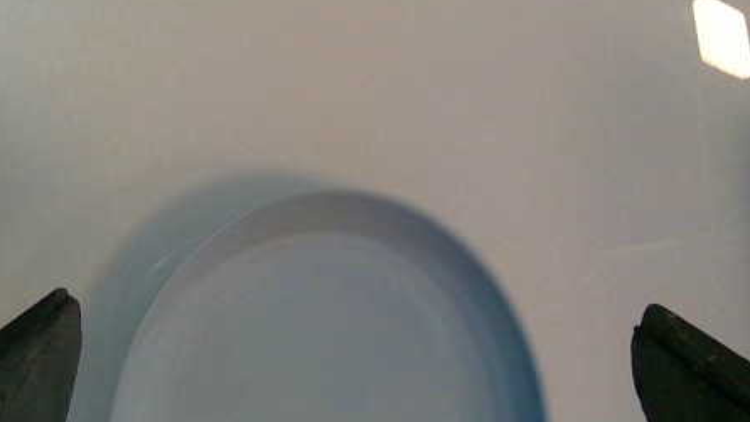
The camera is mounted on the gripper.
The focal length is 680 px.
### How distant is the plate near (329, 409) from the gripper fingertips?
about 0.189 metres

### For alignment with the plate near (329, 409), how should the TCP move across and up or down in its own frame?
0.006 metres right, then 0.151 metres down

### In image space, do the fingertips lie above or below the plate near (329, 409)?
above

